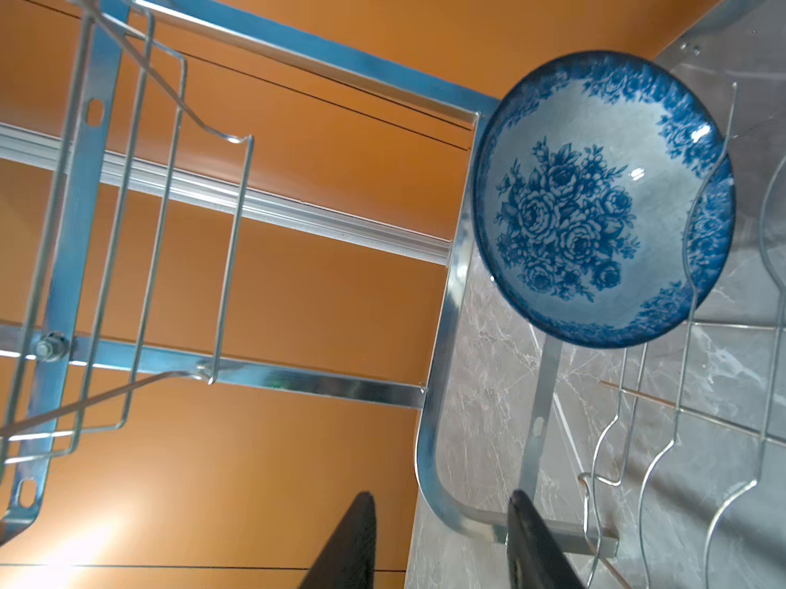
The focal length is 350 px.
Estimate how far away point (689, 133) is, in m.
0.17
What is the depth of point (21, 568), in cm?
56.5
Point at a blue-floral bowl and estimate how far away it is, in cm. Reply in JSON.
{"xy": [598, 202], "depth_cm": 19.1}
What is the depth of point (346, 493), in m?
0.70
